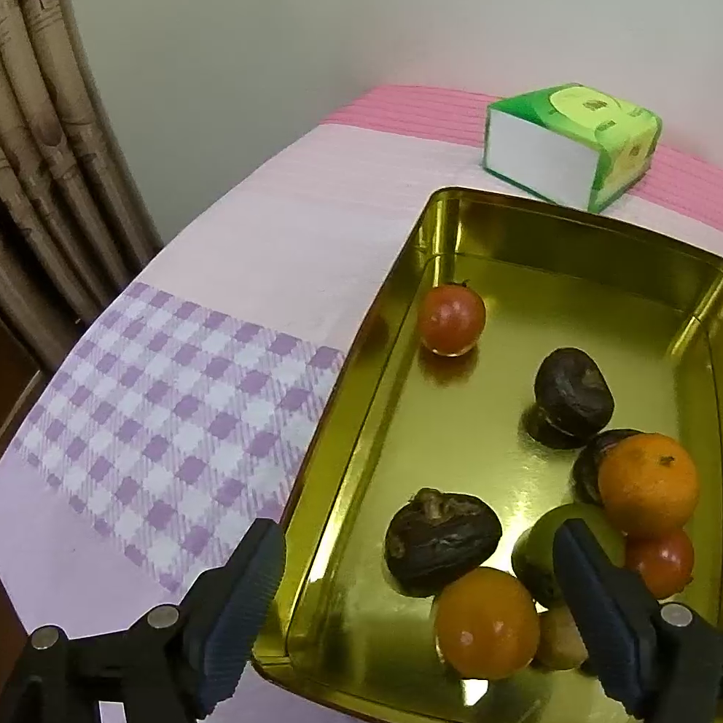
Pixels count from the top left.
If the orange fruit at (646, 482) tows the red tomato at (452, 318) behind it, which way is the pair heading in the image, right or left? Format: JSON Answer: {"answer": "right"}
To slide the orange fruit at (646, 482) horizontally in the image until it touches the dark brown wrinkled fruit at (440, 535), which way does the orange fruit at (646, 482) move, right or left? Format: JSON Answer: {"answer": "left"}
Would the orange fruit at (646, 482) need a longer hook than the red tomato at (452, 318) to pull it in to the camera? Format: JSON Answer: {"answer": "no"}
I want a half-size crop that includes the part of the gold tin tray at (654, 307). Which half do I discard, left or right? Format: JSON Answer: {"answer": "left"}
